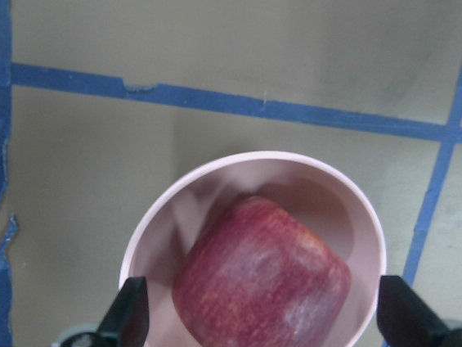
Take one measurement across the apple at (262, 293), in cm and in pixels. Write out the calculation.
True size ≈ 7.6 cm
Edges: (197, 241), (322, 341)
Apparent size = sqrt((322 - 197)^2 + (341 - 241)^2) = 160 px
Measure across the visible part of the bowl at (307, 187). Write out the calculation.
True size ≈ 11.8 cm
Edges: (120, 272), (384, 272)
Apparent size = 384 - 120 = 264 px
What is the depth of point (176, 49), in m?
0.184
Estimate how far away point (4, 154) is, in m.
0.182
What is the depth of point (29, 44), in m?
0.172
